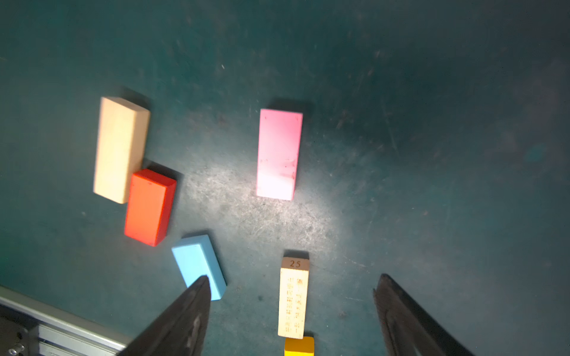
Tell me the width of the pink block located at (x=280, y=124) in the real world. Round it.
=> 3 centimetres.
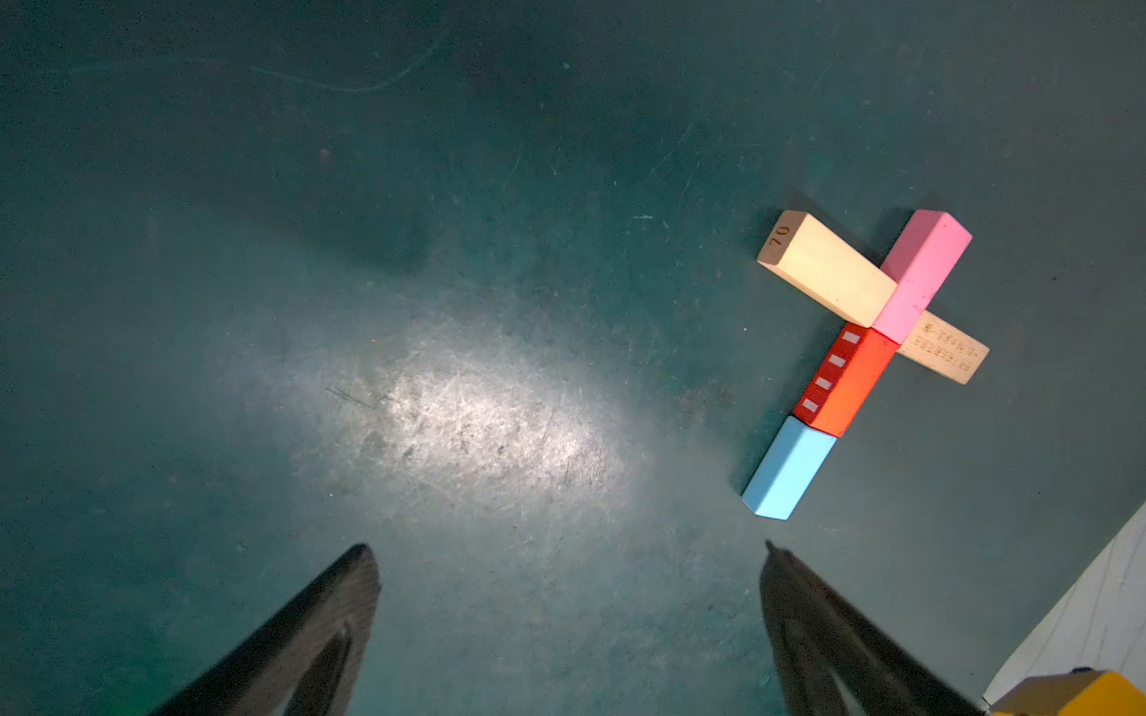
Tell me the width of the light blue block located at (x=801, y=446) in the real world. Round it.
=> 3 centimetres.
